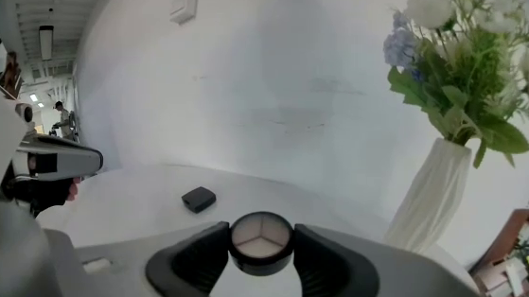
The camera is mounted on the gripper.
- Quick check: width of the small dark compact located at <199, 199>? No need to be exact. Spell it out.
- seventy-one millimetres
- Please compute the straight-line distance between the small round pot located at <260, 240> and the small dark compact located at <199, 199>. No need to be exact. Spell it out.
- two hundred sixty-nine millimetres
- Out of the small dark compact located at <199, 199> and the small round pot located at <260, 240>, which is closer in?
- the small round pot
